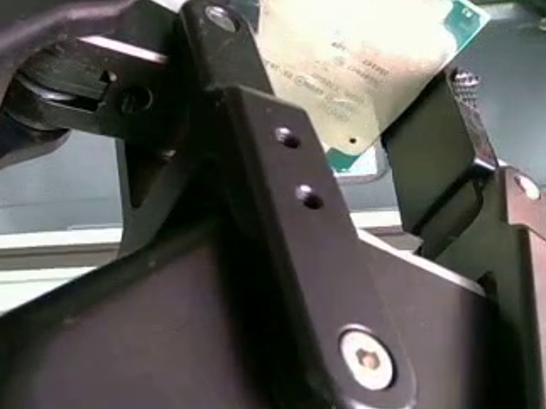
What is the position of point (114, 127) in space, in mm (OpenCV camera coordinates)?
(-26, -13, 111)

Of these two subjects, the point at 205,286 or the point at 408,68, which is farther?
the point at 408,68

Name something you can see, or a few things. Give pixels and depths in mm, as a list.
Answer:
- cpu (357, 49): 146 mm

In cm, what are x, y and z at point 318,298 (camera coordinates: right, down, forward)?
(0.5, 1.0, 7.0)

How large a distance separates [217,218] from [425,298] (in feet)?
0.10

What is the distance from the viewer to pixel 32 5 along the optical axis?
3.62 inches

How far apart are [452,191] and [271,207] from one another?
6.9 centimetres

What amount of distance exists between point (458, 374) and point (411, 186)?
7.1 cm

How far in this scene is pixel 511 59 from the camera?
30.3 centimetres

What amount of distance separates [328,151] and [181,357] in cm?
10.7

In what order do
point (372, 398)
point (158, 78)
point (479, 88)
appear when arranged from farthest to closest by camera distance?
point (479, 88), point (158, 78), point (372, 398)

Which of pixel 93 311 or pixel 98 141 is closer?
pixel 93 311

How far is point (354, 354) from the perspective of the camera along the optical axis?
0.07 meters

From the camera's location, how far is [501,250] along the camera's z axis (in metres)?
0.11

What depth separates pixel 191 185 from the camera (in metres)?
0.10

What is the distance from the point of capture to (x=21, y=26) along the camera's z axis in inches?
3.47

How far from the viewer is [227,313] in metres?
0.07

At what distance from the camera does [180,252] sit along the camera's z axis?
0.08 metres
